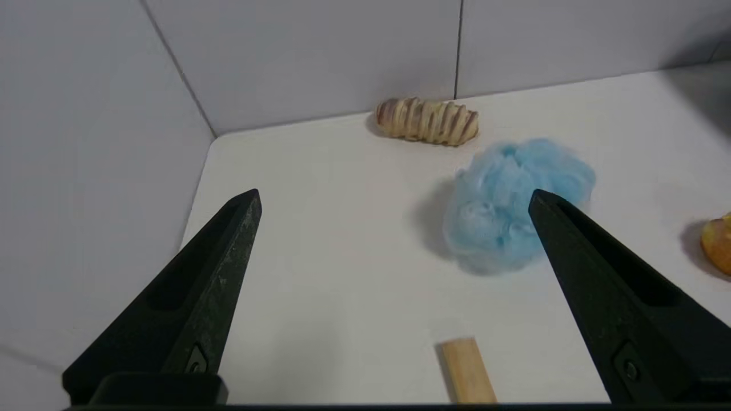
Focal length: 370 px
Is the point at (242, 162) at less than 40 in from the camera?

Yes

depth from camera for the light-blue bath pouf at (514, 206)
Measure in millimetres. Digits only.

317

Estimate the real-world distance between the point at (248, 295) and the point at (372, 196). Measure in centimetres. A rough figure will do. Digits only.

19

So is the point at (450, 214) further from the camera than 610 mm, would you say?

No

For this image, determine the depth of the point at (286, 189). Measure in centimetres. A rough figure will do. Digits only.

49

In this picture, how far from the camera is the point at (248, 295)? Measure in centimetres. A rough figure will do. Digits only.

40

